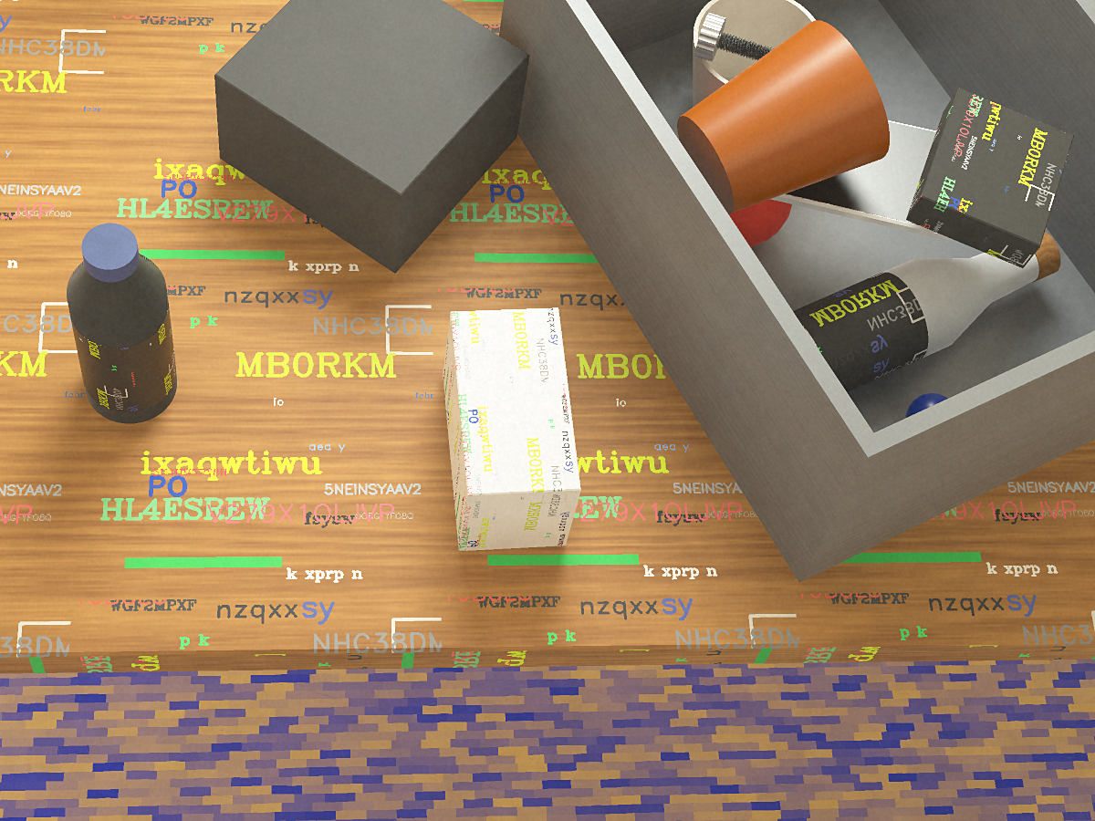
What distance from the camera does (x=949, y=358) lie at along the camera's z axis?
1304 millimetres

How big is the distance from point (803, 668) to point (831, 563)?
0.91 meters

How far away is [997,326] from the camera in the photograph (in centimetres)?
132.0

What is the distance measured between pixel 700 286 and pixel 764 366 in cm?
6.9

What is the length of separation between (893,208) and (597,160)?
0.18 m

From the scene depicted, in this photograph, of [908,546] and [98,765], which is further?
[98,765]

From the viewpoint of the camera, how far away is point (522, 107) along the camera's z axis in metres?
1.33

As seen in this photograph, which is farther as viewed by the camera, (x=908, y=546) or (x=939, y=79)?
(x=939, y=79)

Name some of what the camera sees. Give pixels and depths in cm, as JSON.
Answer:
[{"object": "bottle", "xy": [121, 327], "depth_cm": 112.7}]

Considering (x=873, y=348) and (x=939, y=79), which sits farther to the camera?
(x=939, y=79)

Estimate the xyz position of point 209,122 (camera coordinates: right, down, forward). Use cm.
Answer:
(-22.3, -19.0, 133.3)

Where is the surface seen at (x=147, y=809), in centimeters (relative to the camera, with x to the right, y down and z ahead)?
(-39.0, 38.9, 197.0)

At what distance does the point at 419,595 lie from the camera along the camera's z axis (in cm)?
119.2

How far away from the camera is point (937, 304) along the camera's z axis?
4.116 ft

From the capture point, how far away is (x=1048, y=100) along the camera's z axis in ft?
4.28

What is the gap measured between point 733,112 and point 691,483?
0.23 meters

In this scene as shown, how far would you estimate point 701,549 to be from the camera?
122.5 centimetres

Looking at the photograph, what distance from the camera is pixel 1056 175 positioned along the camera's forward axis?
3.961 feet
